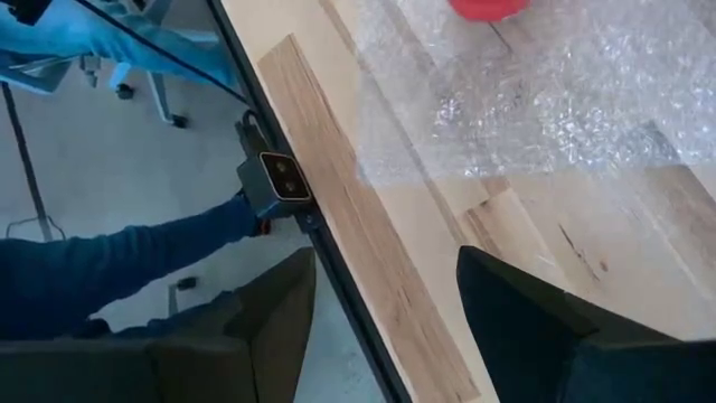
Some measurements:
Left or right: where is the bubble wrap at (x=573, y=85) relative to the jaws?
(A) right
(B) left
(A) right
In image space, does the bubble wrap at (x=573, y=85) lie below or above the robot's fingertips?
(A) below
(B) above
(B) above
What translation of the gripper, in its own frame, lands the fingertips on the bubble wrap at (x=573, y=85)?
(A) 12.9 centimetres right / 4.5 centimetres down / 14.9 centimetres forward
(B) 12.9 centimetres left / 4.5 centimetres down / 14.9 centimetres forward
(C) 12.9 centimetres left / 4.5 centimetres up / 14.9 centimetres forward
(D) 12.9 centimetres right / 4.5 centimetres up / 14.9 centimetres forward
(D) 12.9 centimetres right / 4.5 centimetres up / 14.9 centimetres forward
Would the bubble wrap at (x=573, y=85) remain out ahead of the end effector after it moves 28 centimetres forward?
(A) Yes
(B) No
(B) No
